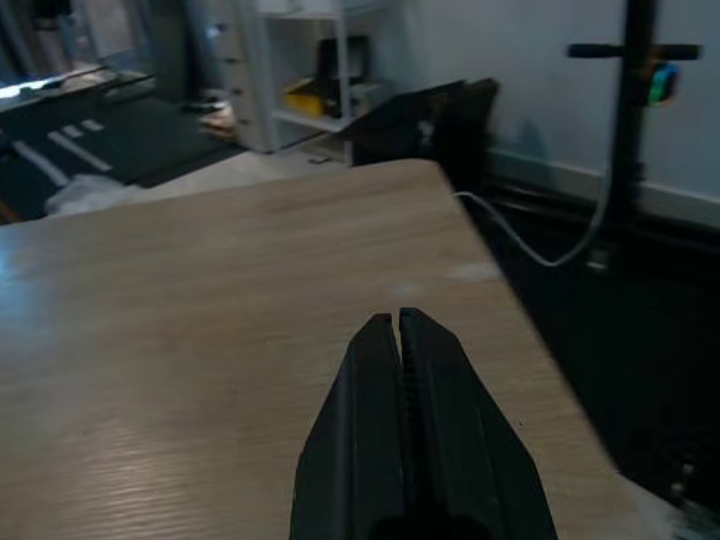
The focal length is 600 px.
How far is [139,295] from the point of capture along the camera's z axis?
0.363 metres

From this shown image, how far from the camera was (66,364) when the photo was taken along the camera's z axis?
314mm

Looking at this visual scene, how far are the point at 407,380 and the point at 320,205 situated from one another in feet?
1.176

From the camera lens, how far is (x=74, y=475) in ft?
0.813

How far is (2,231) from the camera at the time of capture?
466mm

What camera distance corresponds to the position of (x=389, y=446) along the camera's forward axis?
0.073 m

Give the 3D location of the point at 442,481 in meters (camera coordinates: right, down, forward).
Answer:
(0.009, 0.024, 0.069)

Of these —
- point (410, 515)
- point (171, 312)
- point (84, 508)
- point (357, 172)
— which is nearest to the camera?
point (410, 515)

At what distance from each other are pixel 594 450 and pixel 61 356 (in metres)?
0.265

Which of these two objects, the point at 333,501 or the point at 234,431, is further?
the point at 234,431

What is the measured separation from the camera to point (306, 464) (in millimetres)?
76

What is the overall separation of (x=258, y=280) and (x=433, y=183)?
16.3 centimetres

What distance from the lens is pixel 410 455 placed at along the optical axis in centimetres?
7.6

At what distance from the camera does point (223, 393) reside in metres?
0.281

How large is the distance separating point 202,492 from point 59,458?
0.074 metres

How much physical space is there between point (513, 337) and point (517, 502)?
229 millimetres

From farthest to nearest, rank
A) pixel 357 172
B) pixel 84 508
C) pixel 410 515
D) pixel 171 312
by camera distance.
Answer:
pixel 357 172 → pixel 171 312 → pixel 84 508 → pixel 410 515

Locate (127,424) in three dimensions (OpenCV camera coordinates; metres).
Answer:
(-0.105, 0.070, 0.270)

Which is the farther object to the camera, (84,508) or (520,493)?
(84,508)

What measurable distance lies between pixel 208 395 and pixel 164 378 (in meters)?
0.030

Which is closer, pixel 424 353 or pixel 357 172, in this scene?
pixel 424 353

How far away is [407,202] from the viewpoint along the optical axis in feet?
1.410

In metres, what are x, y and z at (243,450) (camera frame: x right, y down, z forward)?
(-0.048, 0.074, 0.248)
